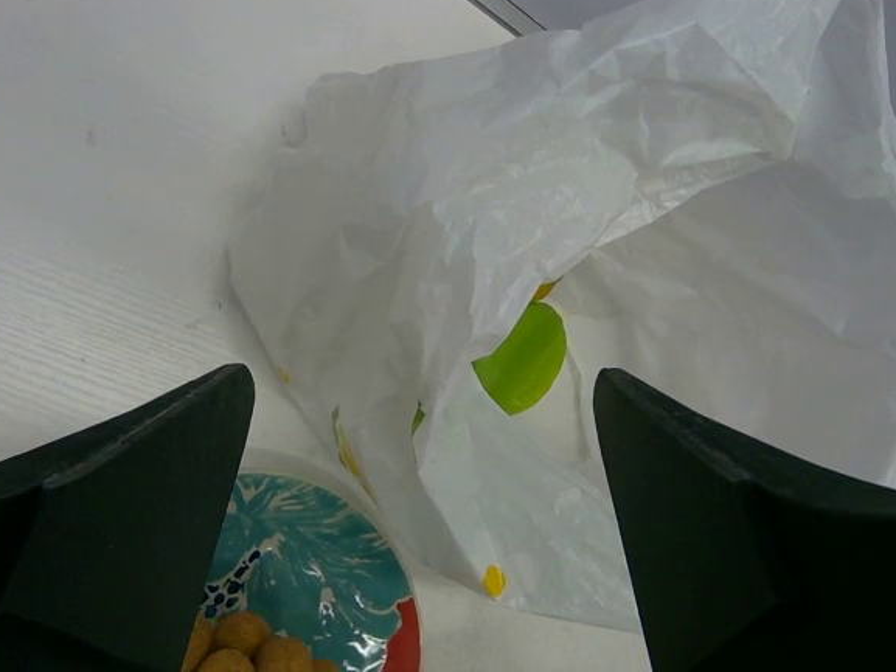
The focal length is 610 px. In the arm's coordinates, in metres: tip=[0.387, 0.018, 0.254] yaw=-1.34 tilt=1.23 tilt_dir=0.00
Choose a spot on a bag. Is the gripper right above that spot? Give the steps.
Bag: at (654, 207)
Going straight down, the gripper lands at: (213, 433)
Offset right in the image ≈ 0.149 m
Offset up in the image ≈ 0.100 m
Image right, in the arm's axes = (cos(yaw), sin(yaw)) = (cos(-1.34), sin(-1.34)) = (0.229, -0.973)
Image up, in the arm's axes = (-sin(yaw), cos(yaw)) = (0.973, 0.229)
Move = offset right × image right + offset up × image up = 0.149 × (0.229, -0.973) + 0.100 × (0.973, 0.229) = (0.131, -0.122) m
Goal = tip + move = (0.387, 0.018) + (0.131, -0.122) = (0.518, -0.104) m
Distance to move = √(0.131² + (-0.122)²) = 0.179 m
Lined up (within 0.02 m)? 0.179 ≥ 0.02, so no
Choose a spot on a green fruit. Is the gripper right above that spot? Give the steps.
Green fruit: at (522, 359)
Going straight down, the gripper lands at: (213, 433)
Offset right in the image ≈ 0.182 m
Offset up in the image ≈ 0.054 m
Image right, in the arm's axes = (cos(yaw), sin(yaw)) = (cos(-1.34), sin(-1.34)) = (0.229, -0.973)
Image up, in the arm's axes = (-sin(yaw), cos(yaw)) = (0.973, 0.229)
Move = offset right × image right + offset up × image up = 0.182 × (0.229, -0.973) + 0.054 × (0.973, 0.229) = (0.094, -0.165) m
Goal = tip + move = (0.387, 0.018) + (0.094, -0.165) = (0.481, -0.147) m
Distance to move = √(0.094² + (-0.165)²) = 0.190 m
Lined up (within 0.02 m)? 0.190 ≥ 0.02, so no
